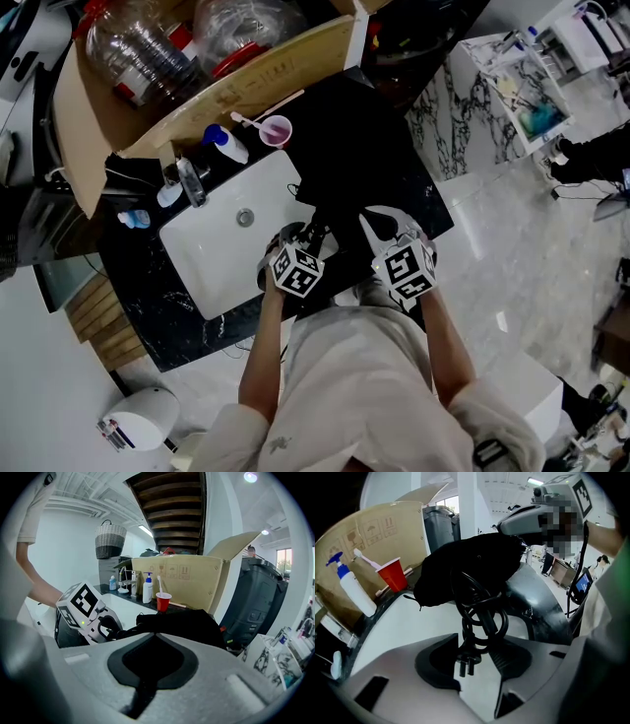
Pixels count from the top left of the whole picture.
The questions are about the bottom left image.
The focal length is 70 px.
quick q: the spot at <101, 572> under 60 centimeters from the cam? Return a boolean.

false

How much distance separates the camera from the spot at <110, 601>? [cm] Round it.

44

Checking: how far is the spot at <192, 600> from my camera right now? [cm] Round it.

38

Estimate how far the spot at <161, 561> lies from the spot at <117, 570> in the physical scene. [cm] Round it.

57

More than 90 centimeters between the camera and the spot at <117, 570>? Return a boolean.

false

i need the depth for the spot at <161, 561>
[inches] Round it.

14

